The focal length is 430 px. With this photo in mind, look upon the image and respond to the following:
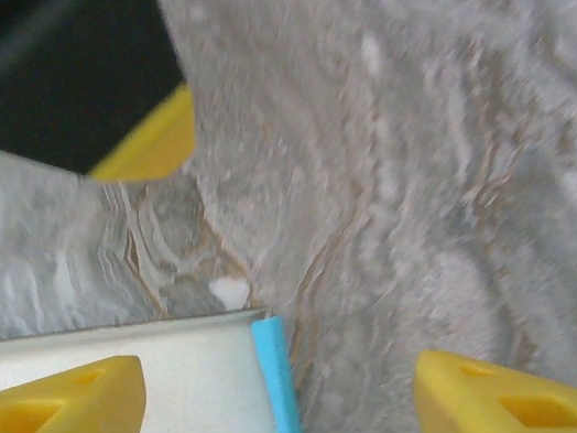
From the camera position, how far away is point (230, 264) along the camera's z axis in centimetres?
21.6

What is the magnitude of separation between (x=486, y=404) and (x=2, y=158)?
23.9cm

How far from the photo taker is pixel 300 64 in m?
0.267

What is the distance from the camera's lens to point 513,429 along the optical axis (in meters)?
0.062

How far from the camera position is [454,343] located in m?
0.220

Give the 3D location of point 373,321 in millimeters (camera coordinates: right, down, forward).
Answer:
(43, 52, 218)

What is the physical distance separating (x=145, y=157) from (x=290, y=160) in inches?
5.17

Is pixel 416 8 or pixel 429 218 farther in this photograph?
pixel 416 8

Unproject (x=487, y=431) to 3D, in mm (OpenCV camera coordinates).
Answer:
(30, 32, 65)

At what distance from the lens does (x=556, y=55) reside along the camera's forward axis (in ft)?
1.008

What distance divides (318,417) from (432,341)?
0.069 meters

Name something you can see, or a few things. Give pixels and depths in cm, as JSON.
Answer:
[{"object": "blue edge strip", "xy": [281, 409], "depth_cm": 18.2}, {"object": "beige panel", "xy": [196, 387], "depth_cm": 19.2}]

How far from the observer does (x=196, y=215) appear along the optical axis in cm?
22.2

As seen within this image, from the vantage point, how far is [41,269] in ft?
0.654

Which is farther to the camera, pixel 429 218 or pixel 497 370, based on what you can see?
pixel 429 218

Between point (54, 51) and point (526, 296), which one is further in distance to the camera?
point (526, 296)

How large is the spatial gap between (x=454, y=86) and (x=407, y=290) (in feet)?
0.467

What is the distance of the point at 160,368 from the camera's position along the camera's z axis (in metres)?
0.193
